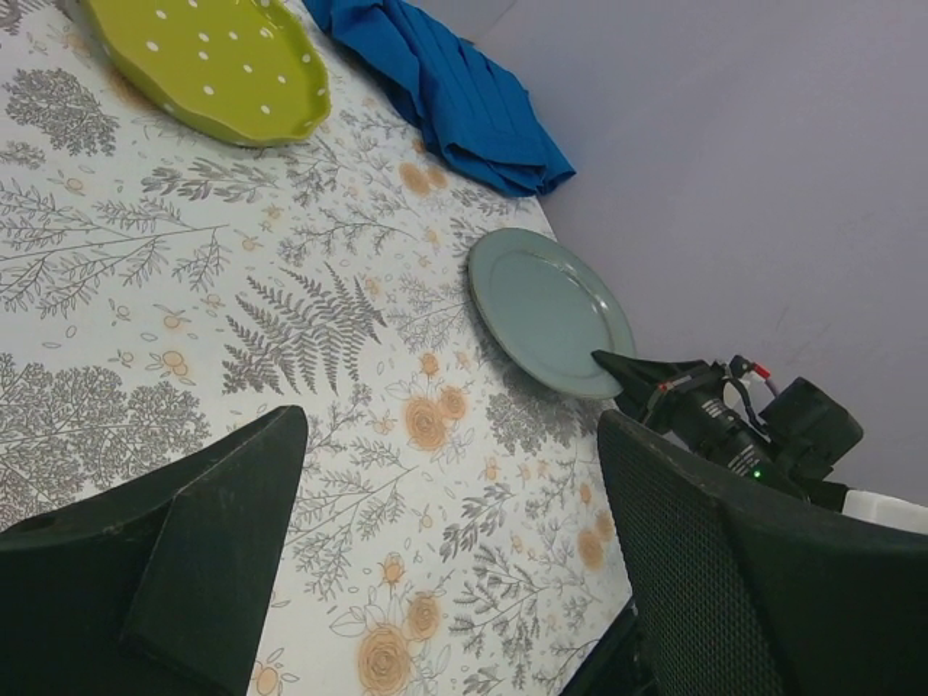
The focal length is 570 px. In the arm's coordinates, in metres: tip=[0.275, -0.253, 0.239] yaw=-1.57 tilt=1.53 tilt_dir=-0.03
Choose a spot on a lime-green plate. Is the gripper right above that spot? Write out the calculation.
Lime-green plate: at (234, 68)
Spot straight below the gripper: (139, 579)
Offset right in the picture ≈ -0.062 m (as if seen from straight overhead; perspective puts the point's pixel right of the landing spot)
Offset up in the picture ≈ 0.371 m
Picture right, in the arm's axes = (cos(yaw), sin(yaw)) = (cos(-1.57), sin(-1.57)) = (0.001, -1.000)
Picture up, in the arm's axes = (-sin(yaw), cos(yaw)) = (1.000, 0.001)
Move = offset right × picture right + offset up × picture up = -0.062 × (0.001, -1.000) + 0.371 × (1.000, 0.001) = (0.371, 0.062) m
Goal = tip + move = (0.275, -0.253) + (0.371, 0.062) = (0.646, -0.191) m
Distance to move = √(0.371² + 0.062²) = 0.376 m
Lined up (within 0.02 m)? 0.376 ≥ 0.02, so no
